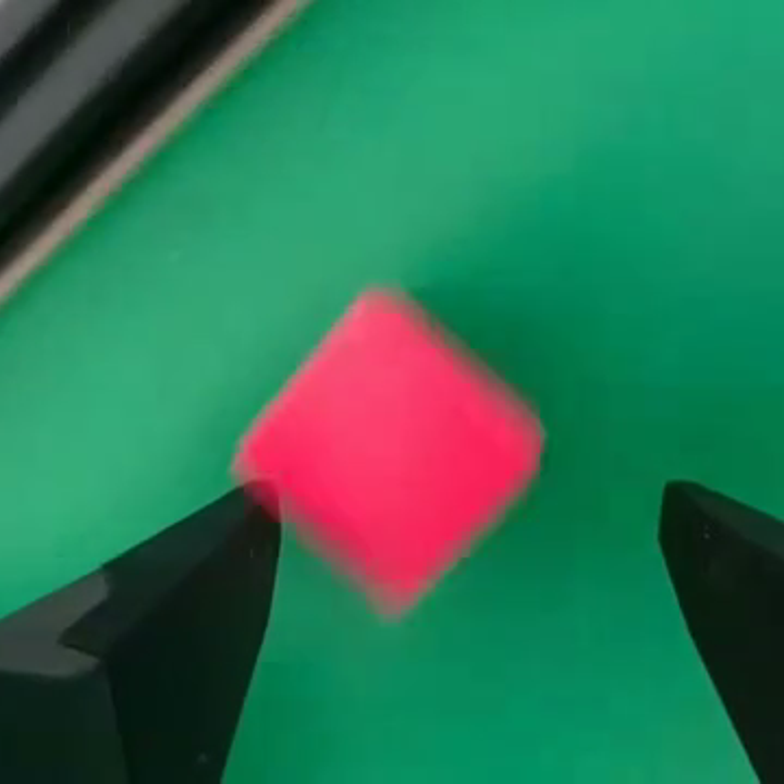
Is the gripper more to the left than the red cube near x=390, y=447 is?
No.
